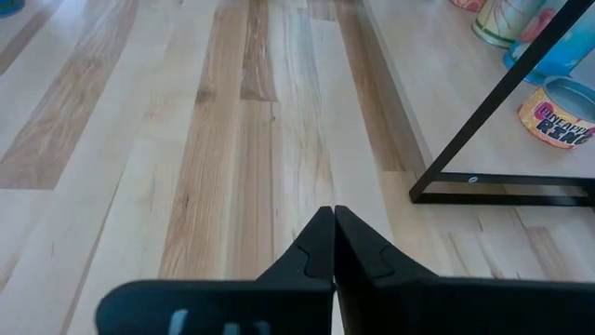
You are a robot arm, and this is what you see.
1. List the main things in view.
Wooden surface, black gripper, black metal frame, shelf, colourful containers
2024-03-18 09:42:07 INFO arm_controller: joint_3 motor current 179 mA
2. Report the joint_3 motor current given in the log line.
The joint_3 motor current is 179 mA.
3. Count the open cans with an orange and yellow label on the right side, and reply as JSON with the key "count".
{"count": 1}
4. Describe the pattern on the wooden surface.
It has long strips of light and darker brown wood with visible grain.
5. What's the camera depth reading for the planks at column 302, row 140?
approx. 29.4 cm
